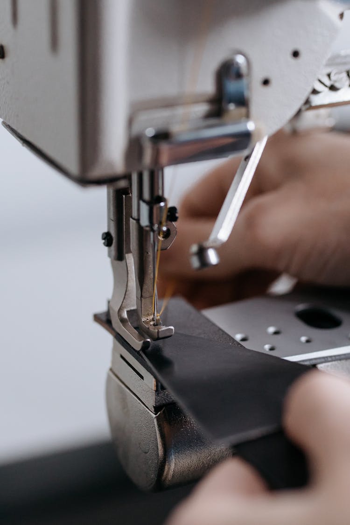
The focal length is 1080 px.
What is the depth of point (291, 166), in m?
0.54
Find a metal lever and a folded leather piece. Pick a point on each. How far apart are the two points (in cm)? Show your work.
Metal lever: pixel (227, 210), depth ~ 39.1 cm
Folded leather piece: pixel (232, 395), depth ~ 38.0 cm
Gap in the image plane ~ 6.6 cm
Depth gap = 39.1 - 38.0 = 1.1 cm
Straight-line distance = sqrt(gap in the image plane**2 + depth gap**2) = sqrt(6.6**2 + 1.1**2) = 6.7 cm
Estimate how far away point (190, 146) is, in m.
0.36
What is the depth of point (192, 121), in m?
0.36
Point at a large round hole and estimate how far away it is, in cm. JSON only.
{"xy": [317, 316], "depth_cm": 49.5}
